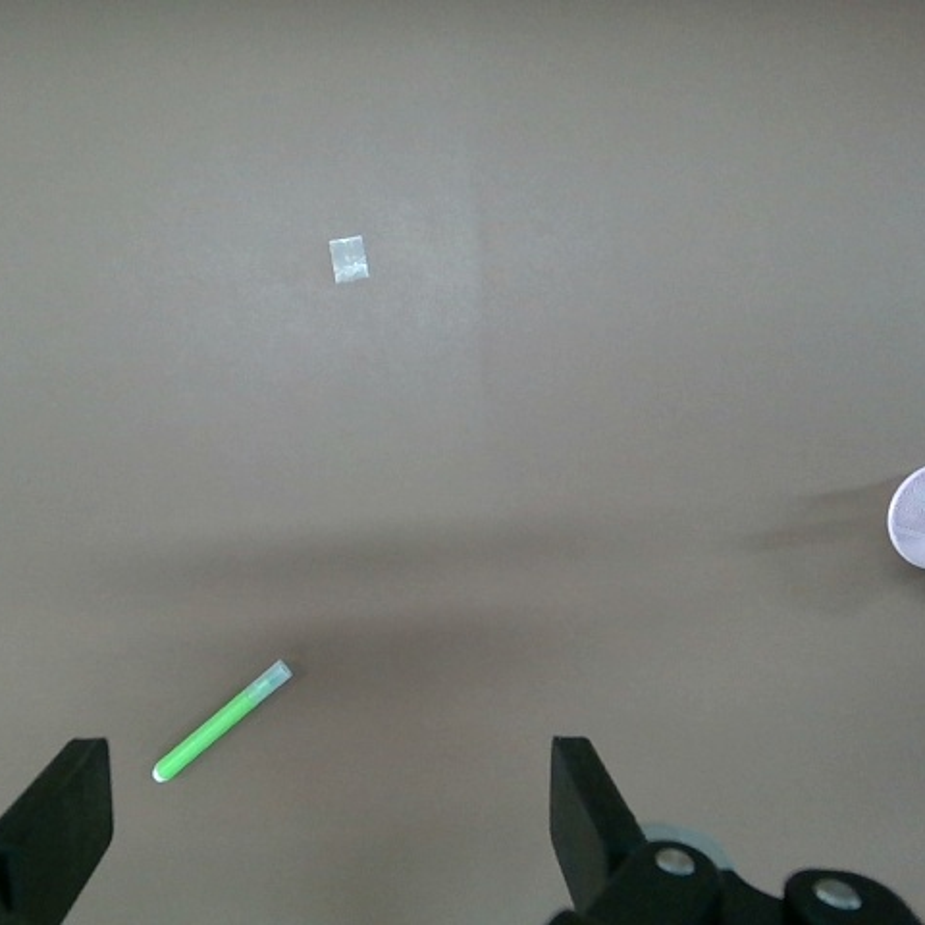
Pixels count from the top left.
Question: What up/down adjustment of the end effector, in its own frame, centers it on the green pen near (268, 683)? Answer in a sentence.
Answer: The gripper should go 13.2 cm down.

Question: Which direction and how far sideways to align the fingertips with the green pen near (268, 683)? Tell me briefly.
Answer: 7.4 cm to the left.

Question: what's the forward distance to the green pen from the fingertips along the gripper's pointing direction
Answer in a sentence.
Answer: The green pen is 38.7 cm ahead.

